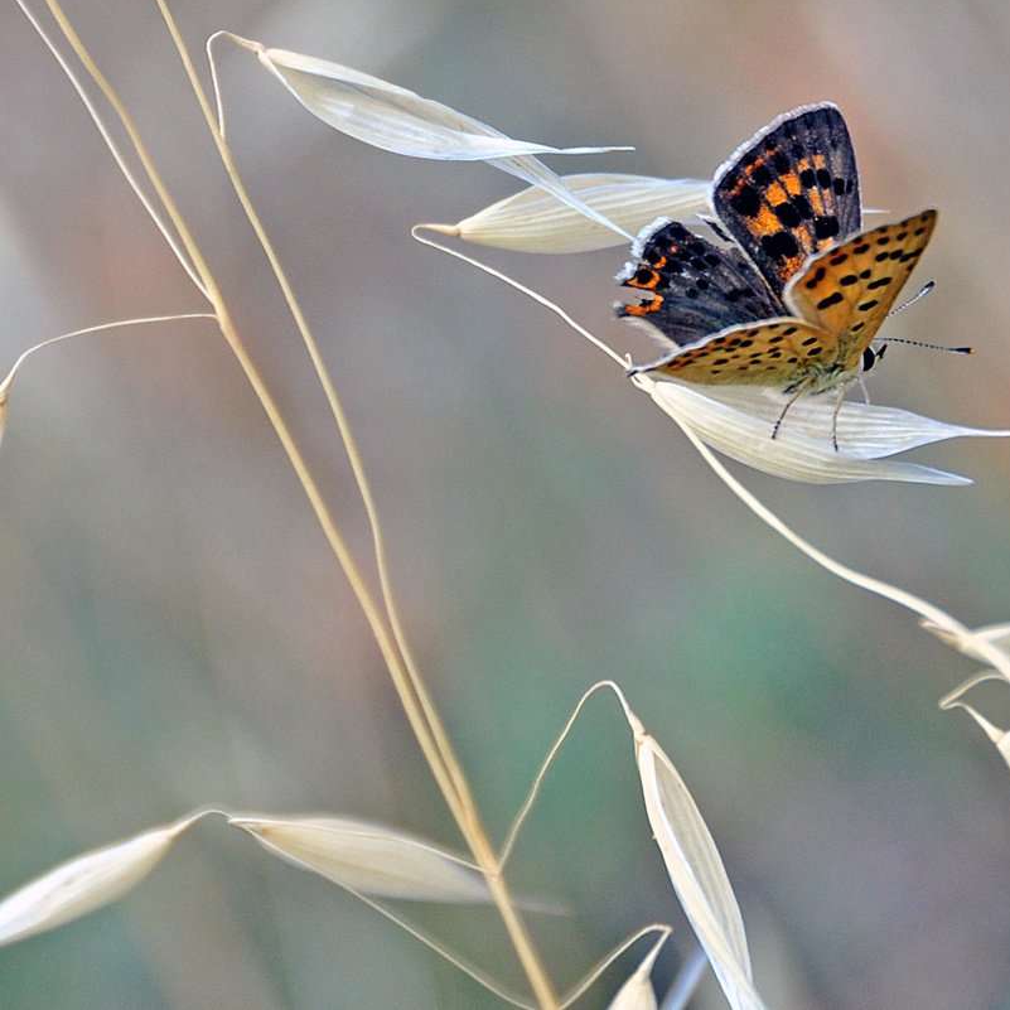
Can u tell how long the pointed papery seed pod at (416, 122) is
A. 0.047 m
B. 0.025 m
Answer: B. 0.025 m
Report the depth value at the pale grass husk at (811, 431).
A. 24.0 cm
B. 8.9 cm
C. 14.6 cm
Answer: B. 8.9 cm
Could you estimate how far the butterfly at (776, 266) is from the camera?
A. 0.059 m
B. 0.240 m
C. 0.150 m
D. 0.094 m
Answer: D. 0.094 m
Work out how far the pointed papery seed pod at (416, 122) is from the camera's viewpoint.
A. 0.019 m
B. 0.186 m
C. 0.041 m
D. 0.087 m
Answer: D. 0.087 m
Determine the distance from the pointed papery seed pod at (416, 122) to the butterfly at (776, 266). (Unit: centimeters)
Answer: 2.5 cm
